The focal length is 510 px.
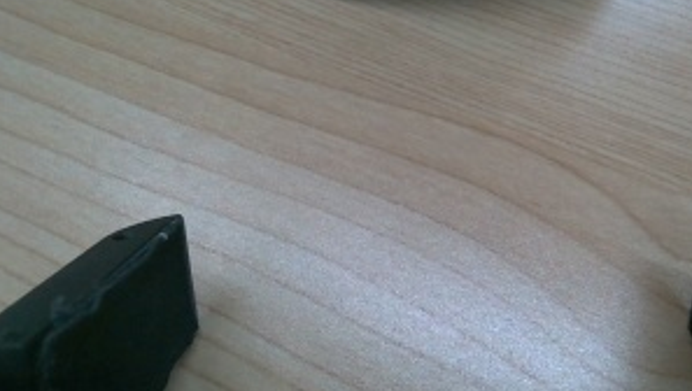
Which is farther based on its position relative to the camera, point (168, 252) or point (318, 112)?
point (318, 112)

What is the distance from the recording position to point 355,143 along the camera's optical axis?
11.6cm

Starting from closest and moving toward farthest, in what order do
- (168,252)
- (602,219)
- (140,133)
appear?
(168,252), (602,219), (140,133)

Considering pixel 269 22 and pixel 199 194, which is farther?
pixel 269 22

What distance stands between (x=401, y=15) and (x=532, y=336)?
0.087 m

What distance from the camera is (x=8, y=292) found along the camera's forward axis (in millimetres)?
107

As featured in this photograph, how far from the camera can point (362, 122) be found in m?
0.119

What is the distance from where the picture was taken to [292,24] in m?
0.135

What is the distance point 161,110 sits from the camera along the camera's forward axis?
12.5 cm

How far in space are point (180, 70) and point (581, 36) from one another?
0.102 metres

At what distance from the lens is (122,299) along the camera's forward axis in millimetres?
68

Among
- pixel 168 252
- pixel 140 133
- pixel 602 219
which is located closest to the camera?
pixel 168 252

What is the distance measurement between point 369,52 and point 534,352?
8.1cm

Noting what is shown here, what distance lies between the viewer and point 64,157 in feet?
0.398

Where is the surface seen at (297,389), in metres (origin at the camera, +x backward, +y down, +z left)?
(-0.093, 0.035, 0.009)

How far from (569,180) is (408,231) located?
0.037m

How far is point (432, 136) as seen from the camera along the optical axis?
0.378ft

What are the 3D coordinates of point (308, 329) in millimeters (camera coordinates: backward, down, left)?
(-98, 26, 7)

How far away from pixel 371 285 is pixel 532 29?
7.9 cm

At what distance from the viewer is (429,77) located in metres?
0.123

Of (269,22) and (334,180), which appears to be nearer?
(334,180)

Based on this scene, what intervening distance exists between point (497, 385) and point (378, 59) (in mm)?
80

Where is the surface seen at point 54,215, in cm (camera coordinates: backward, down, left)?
(-11.4, 0.4, 6.2)
